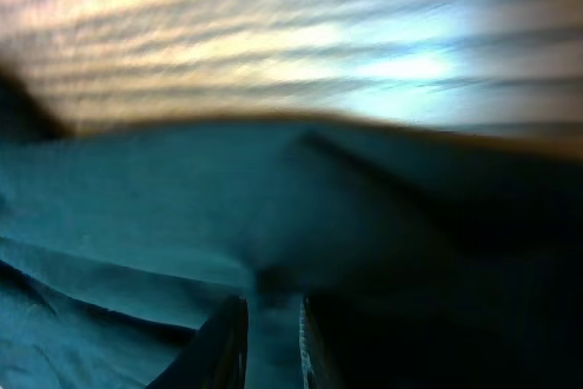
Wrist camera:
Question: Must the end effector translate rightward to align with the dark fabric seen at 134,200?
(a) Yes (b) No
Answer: (b) No

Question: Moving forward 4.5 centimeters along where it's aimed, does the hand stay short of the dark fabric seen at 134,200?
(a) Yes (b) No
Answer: (b) No

